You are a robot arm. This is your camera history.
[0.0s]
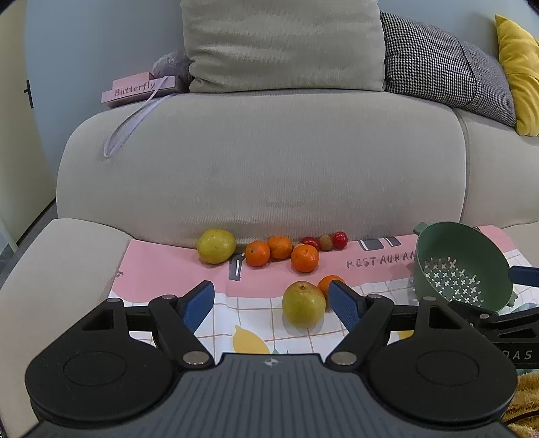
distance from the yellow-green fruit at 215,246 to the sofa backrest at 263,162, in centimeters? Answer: 16.1 centimetres
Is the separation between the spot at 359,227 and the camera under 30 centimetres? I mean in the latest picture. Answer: No
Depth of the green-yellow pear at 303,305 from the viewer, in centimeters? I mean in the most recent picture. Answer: 29.4 centimetres
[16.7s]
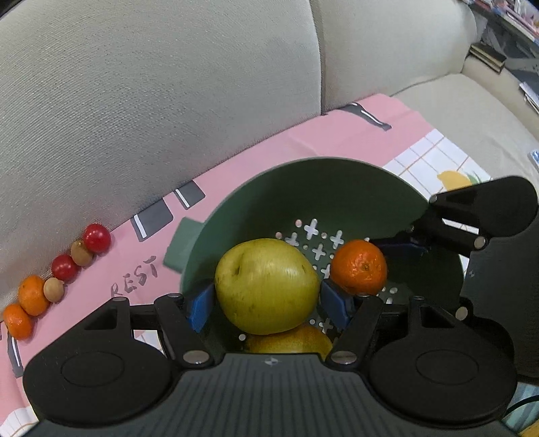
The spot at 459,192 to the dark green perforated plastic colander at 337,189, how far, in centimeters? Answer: 8.5 centimetres
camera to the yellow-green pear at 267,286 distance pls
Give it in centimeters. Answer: 10.9 centimetres
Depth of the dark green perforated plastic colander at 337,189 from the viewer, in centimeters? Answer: 17.1 centimetres
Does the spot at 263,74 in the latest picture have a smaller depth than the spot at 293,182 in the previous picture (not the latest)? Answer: Yes
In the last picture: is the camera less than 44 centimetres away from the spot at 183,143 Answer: Yes
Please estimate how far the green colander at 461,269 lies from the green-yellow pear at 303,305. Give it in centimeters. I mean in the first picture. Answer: 32.5 centimetres
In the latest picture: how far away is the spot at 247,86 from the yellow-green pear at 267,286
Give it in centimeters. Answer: 21.4 centimetres
